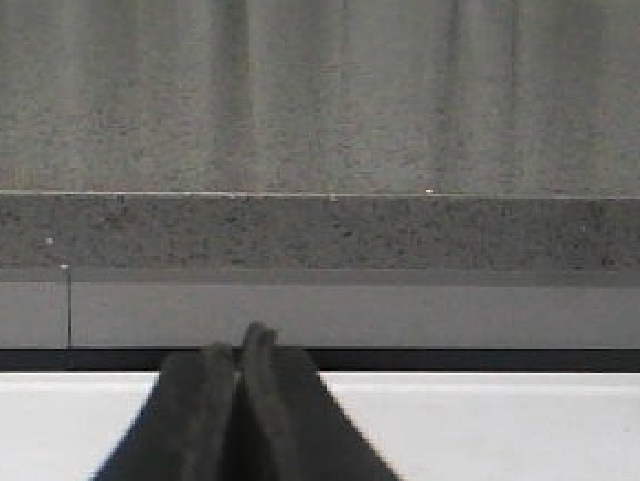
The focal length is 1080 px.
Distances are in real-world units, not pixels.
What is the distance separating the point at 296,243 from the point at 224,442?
1.367 ft

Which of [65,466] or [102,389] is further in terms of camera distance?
[102,389]

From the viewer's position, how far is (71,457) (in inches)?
18.52

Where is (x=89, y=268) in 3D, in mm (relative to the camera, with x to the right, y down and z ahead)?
(-111, 13, 515)

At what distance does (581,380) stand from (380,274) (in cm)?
11.7

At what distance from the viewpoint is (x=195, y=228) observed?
0.512 meters

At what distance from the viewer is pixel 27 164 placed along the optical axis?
53.5 cm

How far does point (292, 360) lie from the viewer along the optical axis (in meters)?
0.119

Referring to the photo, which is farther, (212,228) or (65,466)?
(212,228)

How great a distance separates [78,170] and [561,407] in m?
0.261

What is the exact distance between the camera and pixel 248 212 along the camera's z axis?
0.512 metres

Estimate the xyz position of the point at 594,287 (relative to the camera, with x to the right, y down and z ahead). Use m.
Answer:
(0.133, 0.022, 0.544)

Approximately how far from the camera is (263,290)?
541 millimetres

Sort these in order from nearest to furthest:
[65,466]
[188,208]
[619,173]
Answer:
1. [65,466]
2. [188,208]
3. [619,173]

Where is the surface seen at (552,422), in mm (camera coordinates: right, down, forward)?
(107, 84, 522)

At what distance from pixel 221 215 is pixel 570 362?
0.196 meters

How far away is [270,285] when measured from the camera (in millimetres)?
539

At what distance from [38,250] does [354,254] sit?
0.151 meters

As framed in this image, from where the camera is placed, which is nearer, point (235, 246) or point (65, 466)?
point (65, 466)

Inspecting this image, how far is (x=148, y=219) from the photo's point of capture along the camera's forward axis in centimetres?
50.8

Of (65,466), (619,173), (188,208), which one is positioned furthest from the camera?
(619,173)

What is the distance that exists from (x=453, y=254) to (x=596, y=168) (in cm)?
9.7

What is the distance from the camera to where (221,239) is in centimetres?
51.6
